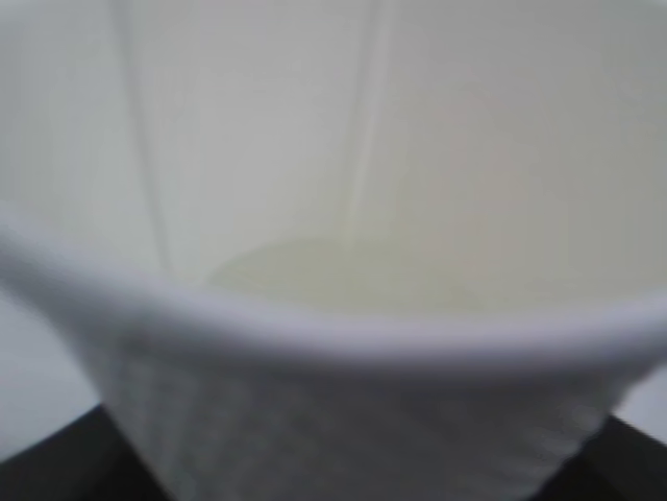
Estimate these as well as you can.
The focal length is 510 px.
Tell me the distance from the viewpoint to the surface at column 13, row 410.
Estimated at 19.5 centimeters.
